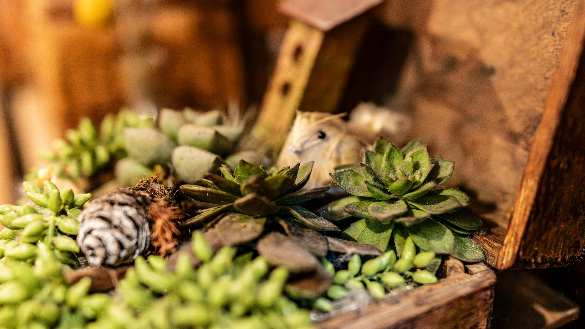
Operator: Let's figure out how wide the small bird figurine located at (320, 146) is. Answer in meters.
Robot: 0.040 m
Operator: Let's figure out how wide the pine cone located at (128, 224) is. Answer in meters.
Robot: 0.028 m
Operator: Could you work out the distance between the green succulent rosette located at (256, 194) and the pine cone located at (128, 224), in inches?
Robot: Best guess: 2.1 in.
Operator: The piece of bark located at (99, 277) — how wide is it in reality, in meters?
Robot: I'd say 0.010 m.
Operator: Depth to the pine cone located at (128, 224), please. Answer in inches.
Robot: Its depth is about 6.4 in.
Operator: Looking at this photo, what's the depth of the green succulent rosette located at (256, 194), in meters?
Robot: It's roughly 0.163 m from the lens.
